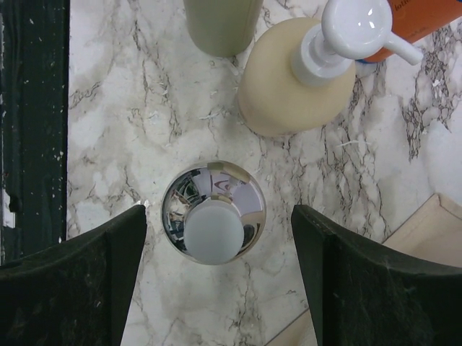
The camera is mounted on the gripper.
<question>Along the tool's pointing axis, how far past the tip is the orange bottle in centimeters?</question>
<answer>14 cm</answer>
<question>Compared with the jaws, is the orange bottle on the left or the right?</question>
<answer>right</answer>
